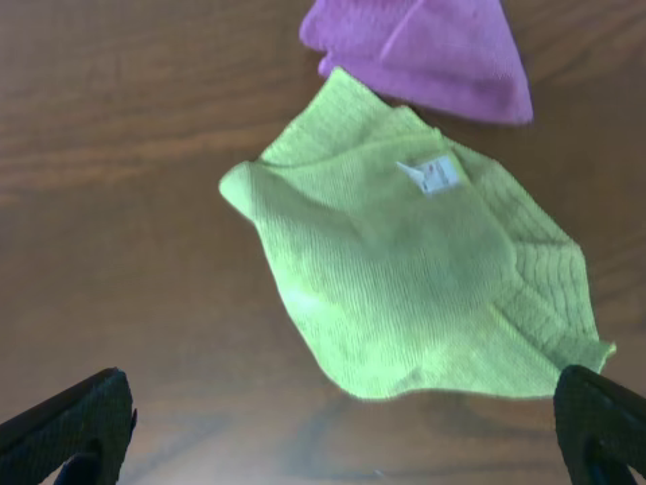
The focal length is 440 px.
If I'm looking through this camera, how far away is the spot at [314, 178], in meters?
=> 0.297
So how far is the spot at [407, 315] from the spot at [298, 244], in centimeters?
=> 6.9
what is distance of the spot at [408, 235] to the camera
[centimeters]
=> 25.0
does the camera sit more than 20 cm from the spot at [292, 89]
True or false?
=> True
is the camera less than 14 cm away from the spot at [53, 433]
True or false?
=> True
